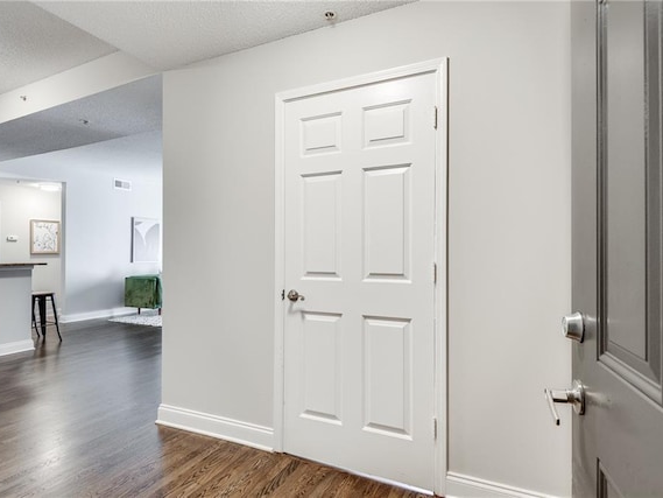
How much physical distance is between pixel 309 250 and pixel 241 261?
498 mm

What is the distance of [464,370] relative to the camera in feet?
6.13

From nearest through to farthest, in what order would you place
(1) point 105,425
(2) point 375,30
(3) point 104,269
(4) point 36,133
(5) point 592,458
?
(5) point 592,458
(2) point 375,30
(1) point 105,425
(4) point 36,133
(3) point 104,269

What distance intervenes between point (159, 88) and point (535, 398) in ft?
10.8

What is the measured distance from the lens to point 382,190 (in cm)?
204

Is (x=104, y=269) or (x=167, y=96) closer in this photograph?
(x=167, y=96)

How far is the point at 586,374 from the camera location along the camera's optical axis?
0.73 meters

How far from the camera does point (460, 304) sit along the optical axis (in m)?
1.88

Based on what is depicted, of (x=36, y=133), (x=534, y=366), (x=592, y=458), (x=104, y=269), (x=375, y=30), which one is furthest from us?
(x=104, y=269)

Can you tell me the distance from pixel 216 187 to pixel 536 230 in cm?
188

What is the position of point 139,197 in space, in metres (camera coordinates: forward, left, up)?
(7.84, 3.74, 1.00)

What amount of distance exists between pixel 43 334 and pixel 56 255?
112 inches

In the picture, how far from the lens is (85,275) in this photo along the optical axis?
6894 millimetres

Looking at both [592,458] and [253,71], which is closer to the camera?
[592,458]

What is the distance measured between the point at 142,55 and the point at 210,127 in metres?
0.62

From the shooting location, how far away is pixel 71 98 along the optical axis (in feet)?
11.2

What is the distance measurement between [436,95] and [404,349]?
1.26m

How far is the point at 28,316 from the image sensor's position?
15.9ft

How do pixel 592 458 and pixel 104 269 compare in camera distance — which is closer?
pixel 592 458

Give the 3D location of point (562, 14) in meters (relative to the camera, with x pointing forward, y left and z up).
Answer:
(1.69, -1.00, 1.01)

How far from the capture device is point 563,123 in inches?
66.2

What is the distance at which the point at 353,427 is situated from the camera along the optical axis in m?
2.10

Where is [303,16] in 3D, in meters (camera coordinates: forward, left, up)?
(2.15, 0.15, 1.25)
